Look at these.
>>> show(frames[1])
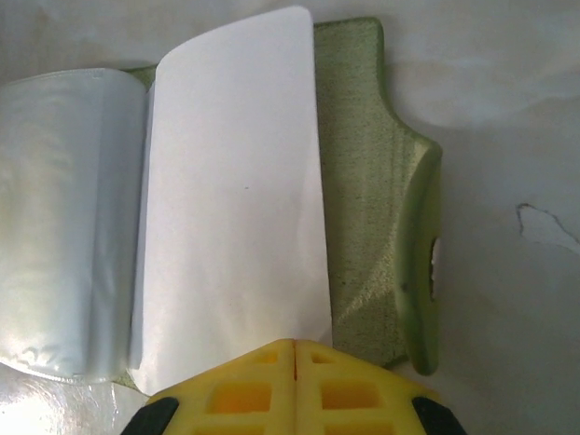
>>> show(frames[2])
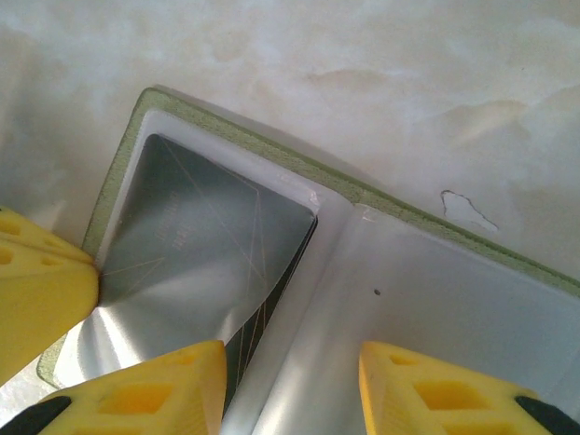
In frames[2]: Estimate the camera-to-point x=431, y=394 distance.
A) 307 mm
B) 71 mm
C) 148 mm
B
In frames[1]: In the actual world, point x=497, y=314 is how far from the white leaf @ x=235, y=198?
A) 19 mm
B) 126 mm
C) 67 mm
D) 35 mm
C
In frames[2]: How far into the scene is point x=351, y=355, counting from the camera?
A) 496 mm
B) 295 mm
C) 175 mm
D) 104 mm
D
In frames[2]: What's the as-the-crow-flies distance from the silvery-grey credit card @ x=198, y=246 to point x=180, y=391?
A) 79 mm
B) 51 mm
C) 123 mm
B
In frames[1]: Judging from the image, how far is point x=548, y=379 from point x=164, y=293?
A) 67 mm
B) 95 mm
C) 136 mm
B
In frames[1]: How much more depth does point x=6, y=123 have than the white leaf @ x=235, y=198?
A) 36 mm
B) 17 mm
A
